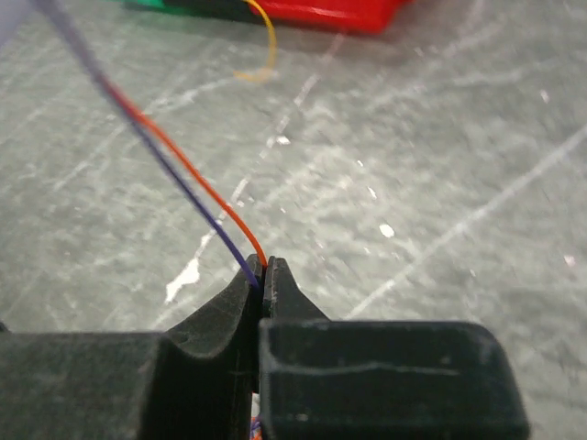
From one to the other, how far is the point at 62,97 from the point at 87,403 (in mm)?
514

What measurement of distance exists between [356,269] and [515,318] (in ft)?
0.296

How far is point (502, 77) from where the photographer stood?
269mm

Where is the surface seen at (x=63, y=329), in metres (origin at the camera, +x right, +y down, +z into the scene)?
(-0.187, 0.089, 0.318)

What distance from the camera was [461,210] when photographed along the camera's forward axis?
24.4cm

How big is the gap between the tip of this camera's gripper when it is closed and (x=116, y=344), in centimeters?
11.7

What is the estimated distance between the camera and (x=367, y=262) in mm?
251

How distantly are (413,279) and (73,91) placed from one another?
0.426 m

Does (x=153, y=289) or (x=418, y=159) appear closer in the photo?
(x=418, y=159)

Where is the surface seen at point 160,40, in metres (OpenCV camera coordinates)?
(-0.144, -0.194, 0.424)

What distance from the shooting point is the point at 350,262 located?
25.5 cm

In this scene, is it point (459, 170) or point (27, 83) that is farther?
point (27, 83)

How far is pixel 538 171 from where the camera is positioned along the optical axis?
0.777ft

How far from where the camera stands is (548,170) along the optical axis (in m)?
0.236

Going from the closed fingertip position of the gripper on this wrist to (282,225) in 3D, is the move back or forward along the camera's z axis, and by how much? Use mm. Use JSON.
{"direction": "forward", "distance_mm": 135}

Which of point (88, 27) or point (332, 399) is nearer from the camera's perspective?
point (332, 399)

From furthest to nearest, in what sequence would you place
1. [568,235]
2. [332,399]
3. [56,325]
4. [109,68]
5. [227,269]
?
[109,68] → [56,325] → [227,269] → [568,235] → [332,399]

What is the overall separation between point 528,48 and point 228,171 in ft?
0.756

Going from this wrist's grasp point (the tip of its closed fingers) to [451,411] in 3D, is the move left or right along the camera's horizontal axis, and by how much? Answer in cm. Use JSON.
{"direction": "right", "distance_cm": 2.1}

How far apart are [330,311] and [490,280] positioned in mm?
93

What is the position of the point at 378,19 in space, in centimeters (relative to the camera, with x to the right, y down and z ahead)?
(6.1, -14.4, 28.4)

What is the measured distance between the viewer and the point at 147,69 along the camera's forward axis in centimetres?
41.2

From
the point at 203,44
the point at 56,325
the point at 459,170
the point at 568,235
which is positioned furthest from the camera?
the point at 203,44

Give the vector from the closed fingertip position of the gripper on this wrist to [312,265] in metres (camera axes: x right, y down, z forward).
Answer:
(0.022, 0.012, 0.115)

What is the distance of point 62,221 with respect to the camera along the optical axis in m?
0.368

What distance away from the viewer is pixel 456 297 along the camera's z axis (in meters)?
0.226

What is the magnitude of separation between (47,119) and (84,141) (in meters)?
0.085
